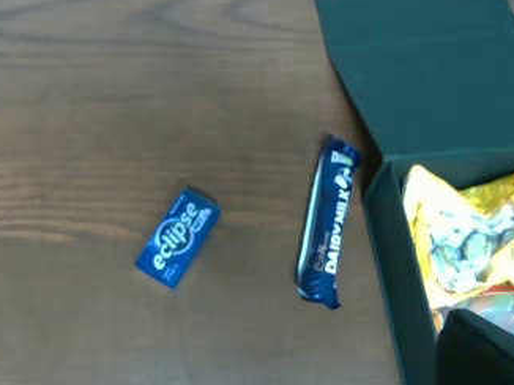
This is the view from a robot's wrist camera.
[request] If someone wants the gripper to back off from the lid, which way, left or right, should they move it in the camera's view?
[reply] left
[request] To make space for a caption beside the lid, away from the blue Oreo packet seen at 172,246, should the image be padded on the left or right edge?
[reply] right
[request] If the robot kept only the left half of the image, would the blue Oreo packet seen at 172,246 still be visible?
[reply] yes
